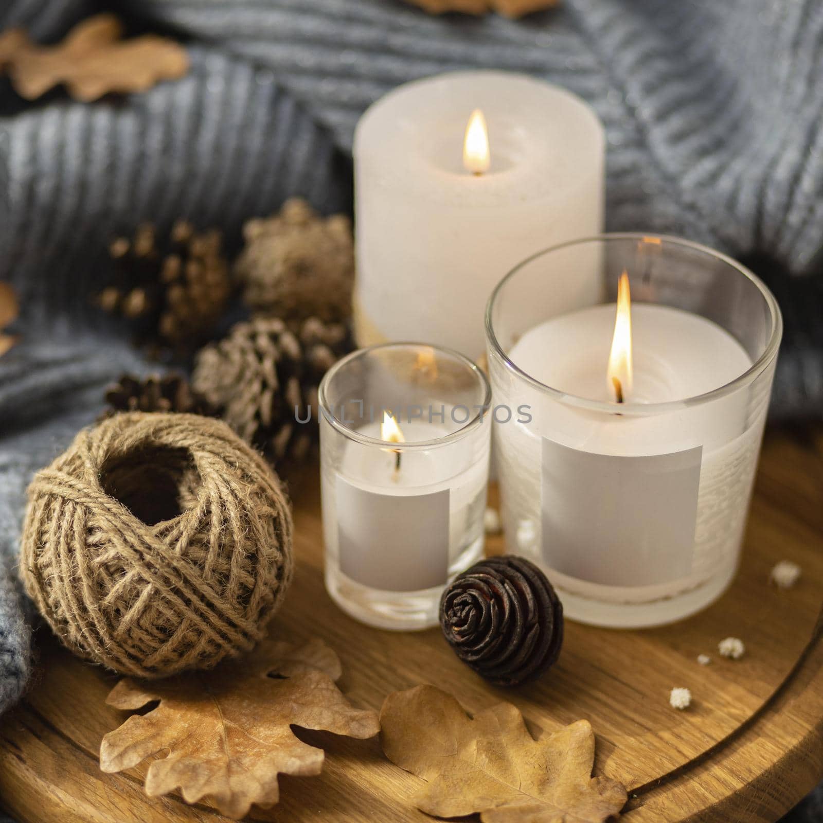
**Question:** Does the dried oak leaf seen at (234, 726) fall at a range of less than 90 cm from the camera?
**Answer:** yes

**Question:** Check: point (324, 297) nearer than 88 cm to camera?
**Answer:** yes

**Question:** How far is the ball of jute twine from me, looking through this camera? (in centimetres) Digits only.
**Answer:** 46.5

